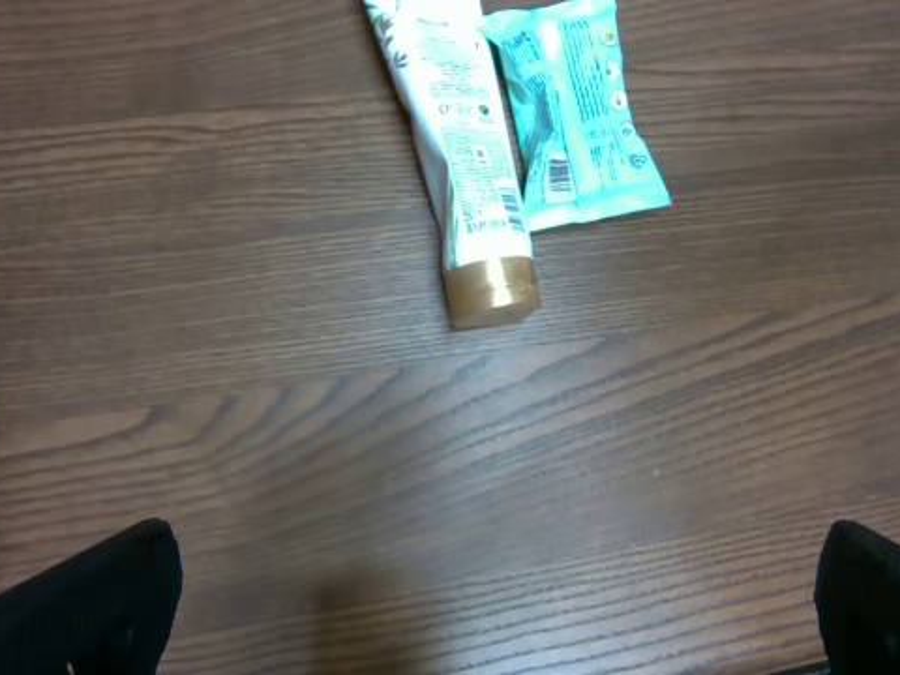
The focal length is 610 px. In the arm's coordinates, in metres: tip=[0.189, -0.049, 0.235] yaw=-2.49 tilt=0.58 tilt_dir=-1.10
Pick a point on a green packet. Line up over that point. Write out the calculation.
Green packet: pixel (595, 180)
Going straight down, the gripper lands at: (432, 450)
Offset right in the picture ≈ 0.086 m
Offset up in the picture ≈ 0.149 m
Picture right, in the arm's axes = (cos(yaw), sin(yaw)) = (cos(-2.49), sin(-2.49)) = (-0.795, -0.606)
Picture up, in the arm's axes = (-sin(yaw), cos(yaw)) = (0.606, -0.795)
Move = offset right × picture right + offset up × picture up = 0.086 × (-0.795, -0.606) + 0.149 × (0.606, -0.795) = (0.022, -0.171) m
Goal = tip + move = (0.189, -0.049) + (0.022, -0.171) = (0.211, -0.220) m
Length of the move = √(0.022² + (-0.171)²) = 0.172 m
Already lined up (within 0.02 m)? 0.172 ≥ 0.02, so no
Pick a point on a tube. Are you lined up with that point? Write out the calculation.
Tube: pixel (424, 29)
Going straight down, the gripper lands at: (432, 450)
Offset right in the picture ≈ -0.010 m
Offset up in the picture ≈ 0.230 m
Picture right, in the arm's axes = (cos(yaw), sin(yaw)) = (cos(-2.49), sin(-2.49)) = (-0.795, -0.606)
Picture up, in the arm's axes = (-sin(yaw), cos(yaw)) = (0.606, -0.795)
Move = offset right × picture right + offset up × picture up = -0.010 × (-0.795, -0.606) + 0.230 × (0.606, -0.795) = (0.147, -0.177) m
Goal = tip + move = (0.189, -0.049) + (0.147, -0.177) = (0.336, -0.226) m
Length of the move = √(0.147² + (-0.177)²) = 0.230 m
Lined up (within 0.02 m)? 0.230 ≥ 0.02, so no
